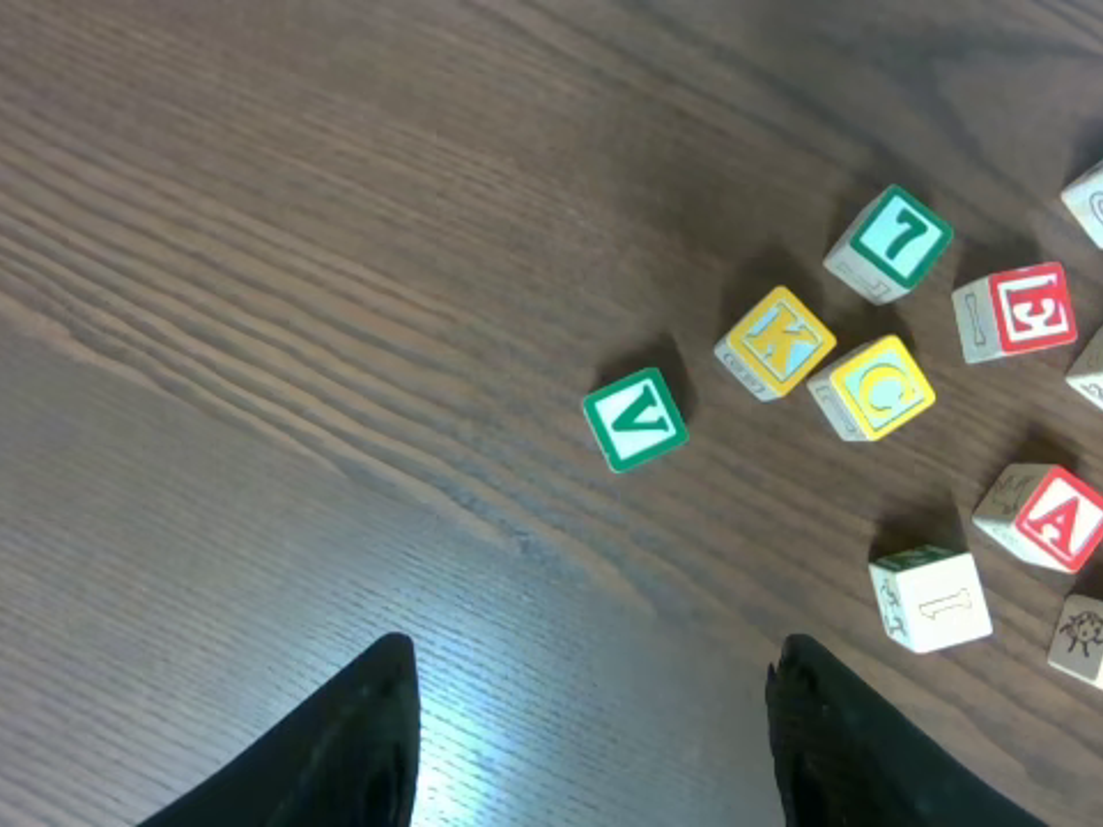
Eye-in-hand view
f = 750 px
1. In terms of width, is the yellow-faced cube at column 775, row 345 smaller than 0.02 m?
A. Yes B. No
B. No
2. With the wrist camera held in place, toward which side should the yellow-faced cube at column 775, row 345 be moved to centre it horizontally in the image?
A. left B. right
A. left
